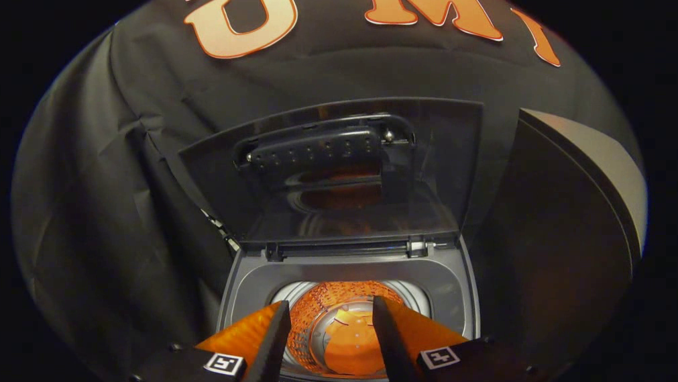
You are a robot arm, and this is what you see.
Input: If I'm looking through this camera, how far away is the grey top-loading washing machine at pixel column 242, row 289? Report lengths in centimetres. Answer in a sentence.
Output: The estimated depth of the grey top-loading washing machine at pixel column 242, row 289 from the camera is 30.7 centimetres.
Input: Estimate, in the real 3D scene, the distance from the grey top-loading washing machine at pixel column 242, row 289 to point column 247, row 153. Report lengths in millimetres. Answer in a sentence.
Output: The vector from the grey top-loading washing machine at pixel column 242, row 289 to point column 247, row 153 has a length of 259 millimetres.
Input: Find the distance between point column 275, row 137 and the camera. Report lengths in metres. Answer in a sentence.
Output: Relative to the camera, point column 275, row 137 sits at a depth of 0.203 metres.
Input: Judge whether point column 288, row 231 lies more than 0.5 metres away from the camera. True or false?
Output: False.
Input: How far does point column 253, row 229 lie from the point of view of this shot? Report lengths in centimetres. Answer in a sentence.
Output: The camera is separated from point column 253, row 229 by 31.5 centimetres.
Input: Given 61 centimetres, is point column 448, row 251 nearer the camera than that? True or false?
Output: True.
